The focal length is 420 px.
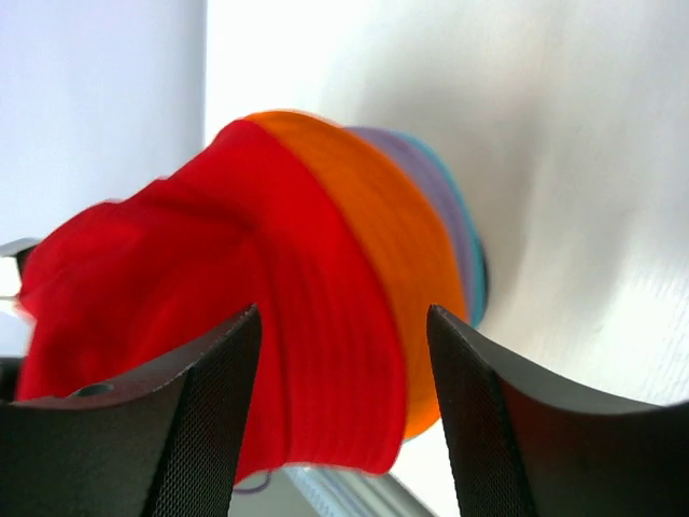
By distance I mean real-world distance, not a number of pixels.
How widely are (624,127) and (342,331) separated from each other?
21.6cm

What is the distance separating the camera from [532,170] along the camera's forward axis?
300mm

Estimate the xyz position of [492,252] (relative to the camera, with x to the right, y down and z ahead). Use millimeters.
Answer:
(117, -7, 331)

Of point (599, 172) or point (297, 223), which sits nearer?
point (297, 223)

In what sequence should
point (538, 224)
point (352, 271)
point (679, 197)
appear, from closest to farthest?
point (352, 271)
point (679, 197)
point (538, 224)

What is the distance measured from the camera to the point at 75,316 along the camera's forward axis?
0.194 metres

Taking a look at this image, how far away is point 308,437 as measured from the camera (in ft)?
0.692

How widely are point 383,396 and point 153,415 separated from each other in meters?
0.153

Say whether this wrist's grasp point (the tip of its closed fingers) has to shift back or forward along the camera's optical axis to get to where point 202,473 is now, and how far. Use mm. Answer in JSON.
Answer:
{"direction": "back", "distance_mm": 59}

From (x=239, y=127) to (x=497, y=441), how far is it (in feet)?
0.694

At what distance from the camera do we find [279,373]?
200mm

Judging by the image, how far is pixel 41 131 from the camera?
64.3 cm

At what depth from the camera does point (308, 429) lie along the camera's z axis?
20.9 cm

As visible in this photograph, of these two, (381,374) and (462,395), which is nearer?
(462,395)

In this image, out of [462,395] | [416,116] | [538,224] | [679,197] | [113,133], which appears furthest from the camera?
[113,133]

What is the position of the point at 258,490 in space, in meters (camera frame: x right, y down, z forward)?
(-0.125, 0.336, 0.608)

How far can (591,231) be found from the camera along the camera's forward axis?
0.897ft

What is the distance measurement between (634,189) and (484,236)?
108mm

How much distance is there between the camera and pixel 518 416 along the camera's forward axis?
70mm

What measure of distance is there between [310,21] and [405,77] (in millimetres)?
175

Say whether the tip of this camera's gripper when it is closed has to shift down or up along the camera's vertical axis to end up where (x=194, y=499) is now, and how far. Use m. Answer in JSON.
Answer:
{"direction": "down", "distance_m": 0.033}

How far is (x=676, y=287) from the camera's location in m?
0.245

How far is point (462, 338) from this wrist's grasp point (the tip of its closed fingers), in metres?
0.054

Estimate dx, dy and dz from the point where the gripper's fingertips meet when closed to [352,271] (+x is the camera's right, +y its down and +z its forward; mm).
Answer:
(5, -12, 52)

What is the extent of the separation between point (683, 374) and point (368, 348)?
203 mm

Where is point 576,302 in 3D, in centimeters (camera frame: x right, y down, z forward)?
(16.2, 2.9, 28.8)

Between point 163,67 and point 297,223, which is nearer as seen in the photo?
point 297,223
